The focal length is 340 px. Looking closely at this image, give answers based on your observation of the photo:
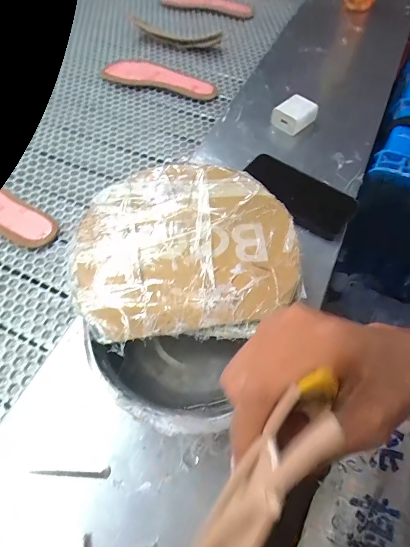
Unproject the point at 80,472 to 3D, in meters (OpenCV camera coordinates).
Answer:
(-0.110, 0.175, 0.301)

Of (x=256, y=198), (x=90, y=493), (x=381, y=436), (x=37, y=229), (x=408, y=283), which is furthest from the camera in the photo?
(x=408, y=283)

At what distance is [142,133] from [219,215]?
0.298 metres

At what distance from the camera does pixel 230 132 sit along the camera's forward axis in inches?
21.43

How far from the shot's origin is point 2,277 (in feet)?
1.427

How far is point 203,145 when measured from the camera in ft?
1.804

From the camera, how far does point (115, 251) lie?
1.110ft

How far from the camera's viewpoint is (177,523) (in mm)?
286

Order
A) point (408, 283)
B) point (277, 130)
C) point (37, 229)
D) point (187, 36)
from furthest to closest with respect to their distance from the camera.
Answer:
point (408, 283) → point (187, 36) → point (277, 130) → point (37, 229)

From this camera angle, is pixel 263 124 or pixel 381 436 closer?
pixel 381 436

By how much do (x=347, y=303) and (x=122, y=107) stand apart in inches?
37.14

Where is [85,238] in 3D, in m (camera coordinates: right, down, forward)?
(-0.122, -0.036, 0.350)

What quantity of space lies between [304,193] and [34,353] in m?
0.412

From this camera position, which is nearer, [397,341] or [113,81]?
[397,341]

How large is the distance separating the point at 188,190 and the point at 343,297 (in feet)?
3.140

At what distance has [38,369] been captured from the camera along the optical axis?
14.45 inches

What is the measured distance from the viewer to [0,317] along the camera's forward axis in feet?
1.340

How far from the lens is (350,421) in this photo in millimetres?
162

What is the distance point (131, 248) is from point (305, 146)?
0.348m

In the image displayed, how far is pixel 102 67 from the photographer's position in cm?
67.9

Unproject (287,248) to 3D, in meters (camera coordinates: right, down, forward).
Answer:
(0.082, -0.025, 0.341)

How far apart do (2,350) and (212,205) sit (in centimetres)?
28.8
